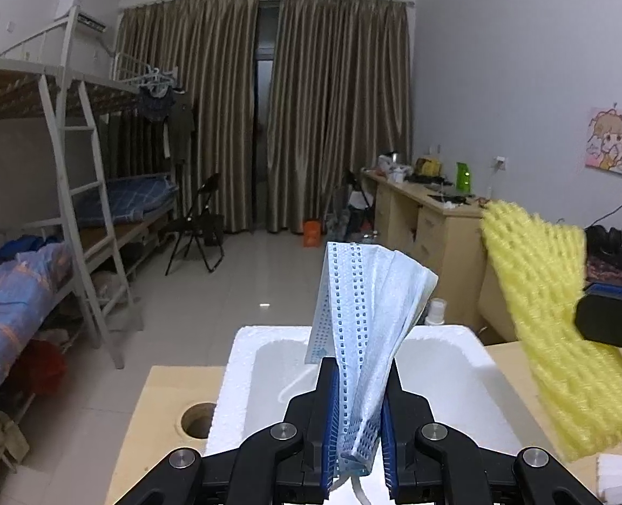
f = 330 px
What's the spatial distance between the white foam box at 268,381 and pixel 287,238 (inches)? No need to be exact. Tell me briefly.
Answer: Roughly 128 inches.
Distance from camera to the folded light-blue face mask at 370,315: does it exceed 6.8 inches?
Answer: Nope.
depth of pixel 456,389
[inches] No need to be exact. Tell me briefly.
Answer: Close to 8 inches.
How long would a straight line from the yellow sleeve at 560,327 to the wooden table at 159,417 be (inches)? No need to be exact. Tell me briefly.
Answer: About 16 inches apart.
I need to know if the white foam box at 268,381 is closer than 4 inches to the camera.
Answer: Nope.
